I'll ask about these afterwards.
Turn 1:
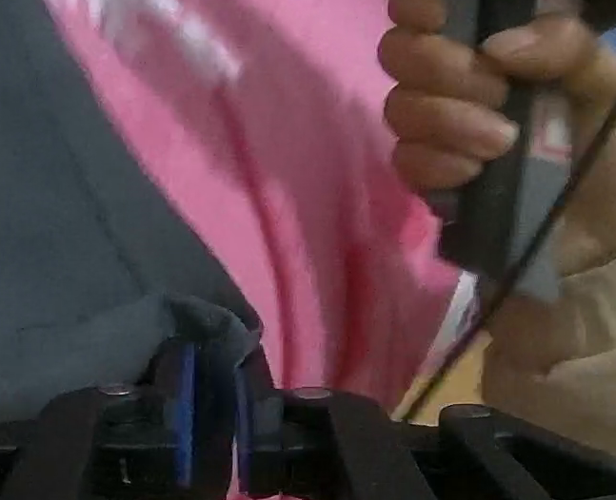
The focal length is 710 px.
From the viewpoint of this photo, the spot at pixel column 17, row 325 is 13 cm away.
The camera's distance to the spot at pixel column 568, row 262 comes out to 27 cm.
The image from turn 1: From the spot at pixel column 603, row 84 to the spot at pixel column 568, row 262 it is 8 cm.
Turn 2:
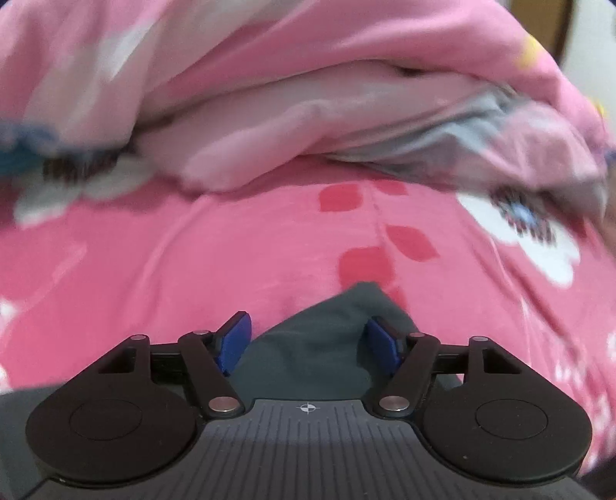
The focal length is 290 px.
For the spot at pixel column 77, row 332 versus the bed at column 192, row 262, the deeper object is the bed at column 192, row 262.
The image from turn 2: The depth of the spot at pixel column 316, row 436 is 5 cm.
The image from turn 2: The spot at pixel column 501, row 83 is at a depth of 25 cm.
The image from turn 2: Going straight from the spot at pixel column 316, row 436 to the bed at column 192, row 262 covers 17 cm.
